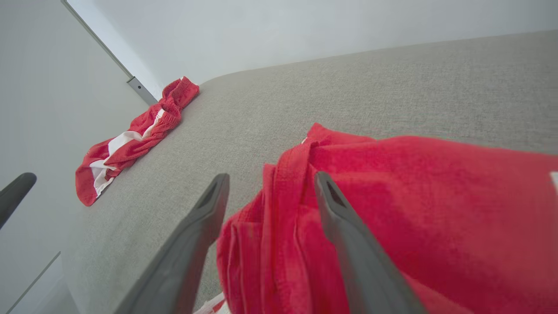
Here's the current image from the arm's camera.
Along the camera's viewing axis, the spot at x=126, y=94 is 924 millimetres out.
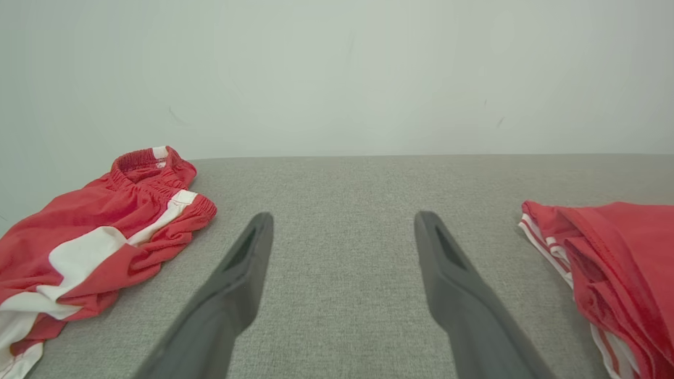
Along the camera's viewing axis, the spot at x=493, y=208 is 334 millimetres out.
